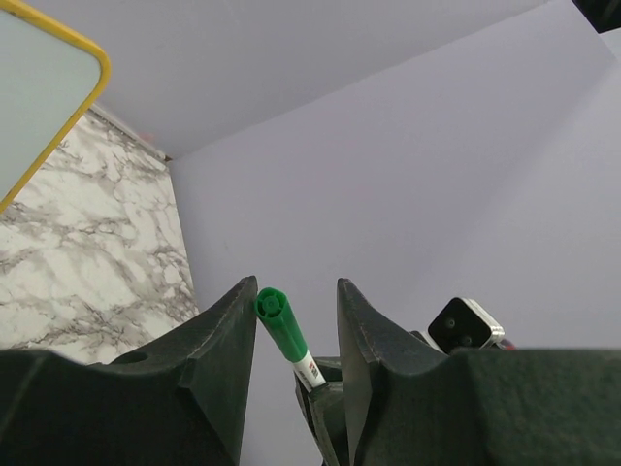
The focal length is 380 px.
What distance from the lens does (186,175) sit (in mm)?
915

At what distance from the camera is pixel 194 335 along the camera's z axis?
0.290ft

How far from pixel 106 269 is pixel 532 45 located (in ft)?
2.913

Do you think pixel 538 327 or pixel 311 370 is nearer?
pixel 311 370

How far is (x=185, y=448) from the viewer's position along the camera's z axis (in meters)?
0.070

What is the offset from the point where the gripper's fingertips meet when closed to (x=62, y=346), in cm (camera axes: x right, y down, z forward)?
(-28.9, 10.9, 29.4)

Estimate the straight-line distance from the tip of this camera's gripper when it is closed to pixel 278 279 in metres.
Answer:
0.657

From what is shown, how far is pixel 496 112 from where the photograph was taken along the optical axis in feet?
2.460

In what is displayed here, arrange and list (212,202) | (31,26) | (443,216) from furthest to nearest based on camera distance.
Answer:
(212,202), (443,216), (31,26)

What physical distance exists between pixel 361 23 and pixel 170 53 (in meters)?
0.350

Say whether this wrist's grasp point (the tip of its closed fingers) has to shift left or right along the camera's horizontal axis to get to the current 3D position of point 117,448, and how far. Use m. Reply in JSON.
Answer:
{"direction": "left", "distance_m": 0.020}

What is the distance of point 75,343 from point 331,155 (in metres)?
0.583

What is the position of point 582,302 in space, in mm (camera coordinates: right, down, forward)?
(458, 110, 641)

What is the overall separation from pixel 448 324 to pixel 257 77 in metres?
0.639

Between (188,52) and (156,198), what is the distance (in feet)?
0.945

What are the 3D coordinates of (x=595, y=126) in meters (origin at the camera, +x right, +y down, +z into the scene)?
(0.520, -0.205, 0.694)

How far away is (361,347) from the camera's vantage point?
8.1 cm

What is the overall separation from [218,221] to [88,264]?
0.358m

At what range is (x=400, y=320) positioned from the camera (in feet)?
2.357

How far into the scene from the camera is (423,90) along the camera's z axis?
80.2cm

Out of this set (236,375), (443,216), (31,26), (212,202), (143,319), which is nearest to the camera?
(236,375)

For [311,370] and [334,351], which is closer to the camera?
[311,370]

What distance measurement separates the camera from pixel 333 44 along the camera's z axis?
0.733 meters

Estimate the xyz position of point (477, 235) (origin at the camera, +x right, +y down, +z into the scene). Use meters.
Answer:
(0.308, -0.004, 0.712)

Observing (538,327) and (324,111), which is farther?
(324,111)

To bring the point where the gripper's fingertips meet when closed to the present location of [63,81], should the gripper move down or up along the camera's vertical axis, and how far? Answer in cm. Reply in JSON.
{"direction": "up", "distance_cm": 10.7}

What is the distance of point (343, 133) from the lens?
2.734ft
